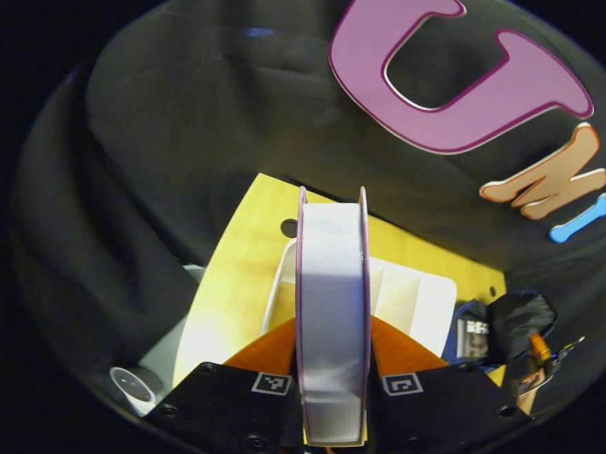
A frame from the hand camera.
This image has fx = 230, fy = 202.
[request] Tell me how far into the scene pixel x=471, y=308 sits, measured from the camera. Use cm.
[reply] 48
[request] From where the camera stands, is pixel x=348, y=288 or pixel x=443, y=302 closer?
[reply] pixel x=348, y=288
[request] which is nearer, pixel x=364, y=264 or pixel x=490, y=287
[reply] pixel x=364, y=264
